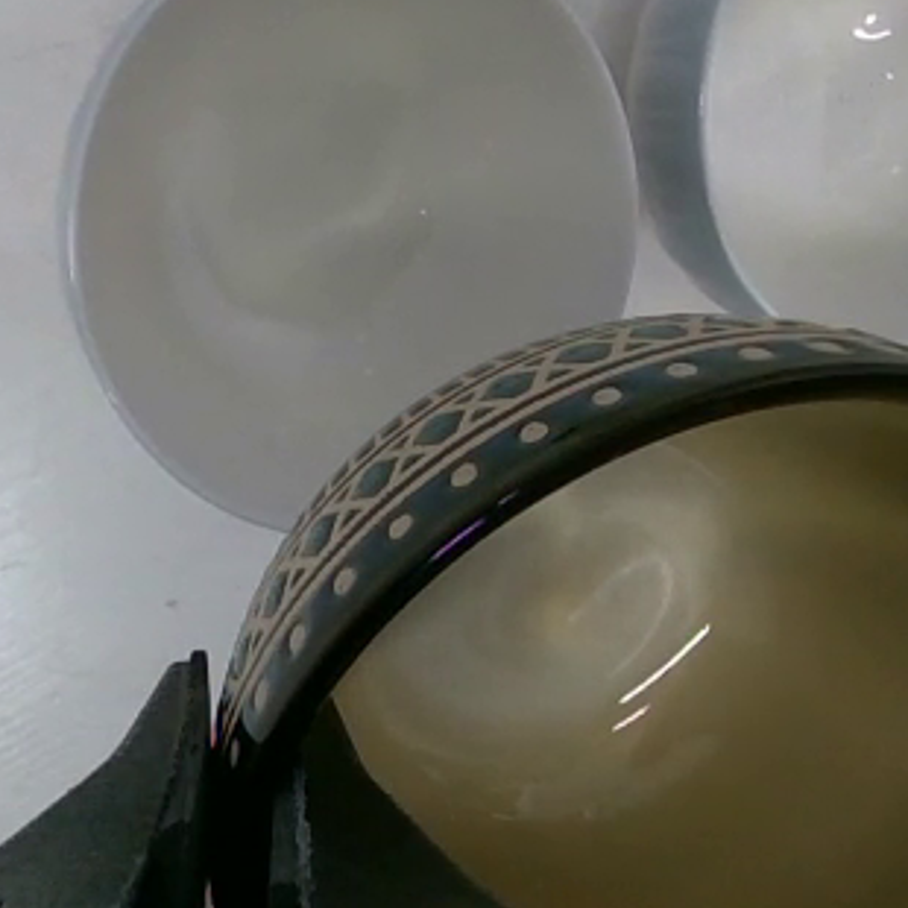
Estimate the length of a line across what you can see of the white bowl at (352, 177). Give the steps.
True span ≈ 11.3 cm
Edge pixels: (85, 340), (580, 27)
Span in the image = sqrt((580 - 85)^2 + (340 - 27)^2) = 586 px
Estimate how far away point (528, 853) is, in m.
0.175
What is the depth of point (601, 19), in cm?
28.6
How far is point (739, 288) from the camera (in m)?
0.254
